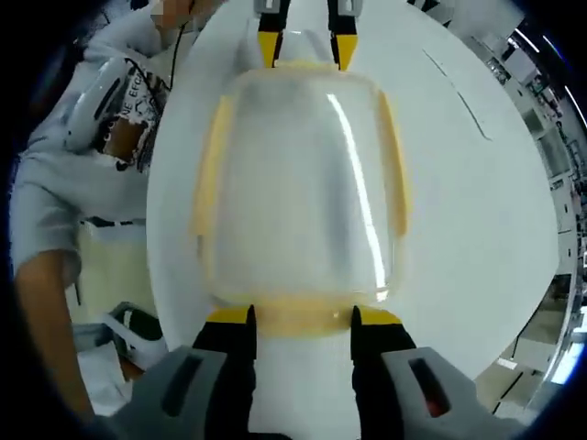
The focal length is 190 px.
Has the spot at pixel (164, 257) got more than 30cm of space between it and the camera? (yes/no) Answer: No.
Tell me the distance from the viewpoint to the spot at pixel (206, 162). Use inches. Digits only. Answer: 7.6
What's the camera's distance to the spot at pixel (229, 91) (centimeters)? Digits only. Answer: 21.4
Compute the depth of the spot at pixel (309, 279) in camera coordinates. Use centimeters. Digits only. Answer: 17.4
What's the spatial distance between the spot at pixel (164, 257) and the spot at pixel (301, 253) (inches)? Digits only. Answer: 6.2
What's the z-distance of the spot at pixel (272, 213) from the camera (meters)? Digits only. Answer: 0.183
